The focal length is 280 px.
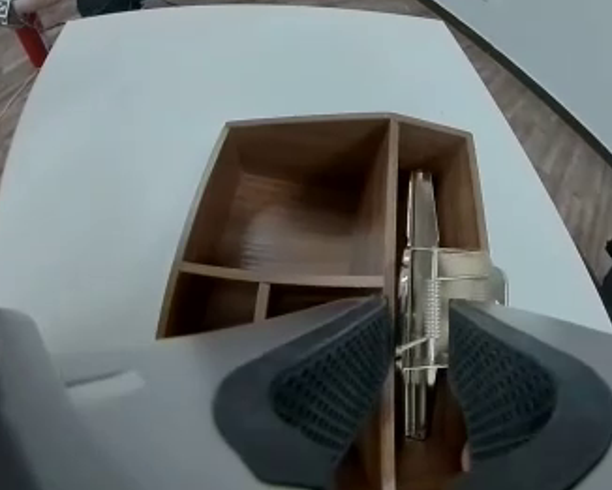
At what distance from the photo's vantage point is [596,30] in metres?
1.704

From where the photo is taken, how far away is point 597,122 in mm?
2500

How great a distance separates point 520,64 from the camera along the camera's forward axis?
292.7 centimetres

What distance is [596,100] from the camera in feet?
7.612

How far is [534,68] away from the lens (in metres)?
2.813

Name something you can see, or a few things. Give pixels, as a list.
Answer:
- container (290, 216)

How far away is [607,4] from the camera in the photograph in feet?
4.414

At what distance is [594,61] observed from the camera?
1986 mm

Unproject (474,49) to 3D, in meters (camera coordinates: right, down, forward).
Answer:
(2.464, -3.033, 3.183)

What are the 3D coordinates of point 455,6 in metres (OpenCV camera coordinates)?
(2.185, -3.897, 3.131)

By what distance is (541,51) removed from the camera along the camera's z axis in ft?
8.329
